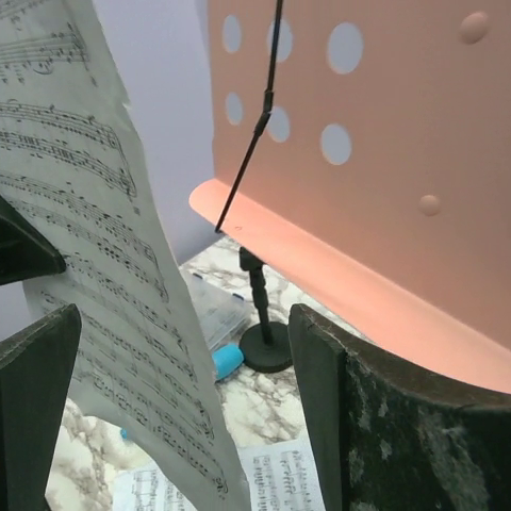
### How far forward until the jaws are level with the paper located at (30,73)? Answer in a sentence.
I'd say 9.8 centimetres.

### aim check on the paper located at (30,73), tolerance 3 centimetres
No

